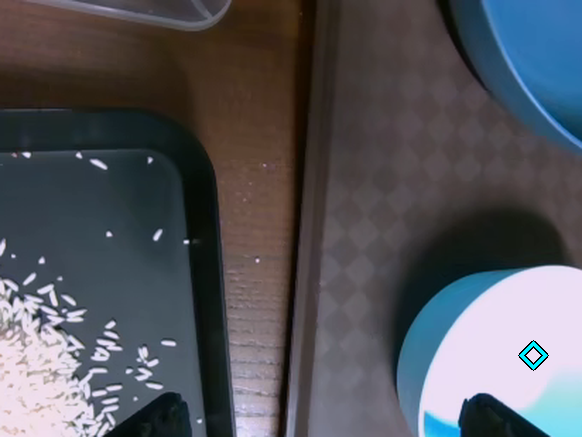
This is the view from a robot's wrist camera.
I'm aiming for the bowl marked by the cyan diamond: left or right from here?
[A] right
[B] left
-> A
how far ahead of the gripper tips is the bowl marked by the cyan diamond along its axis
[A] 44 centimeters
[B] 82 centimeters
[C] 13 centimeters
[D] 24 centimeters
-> C
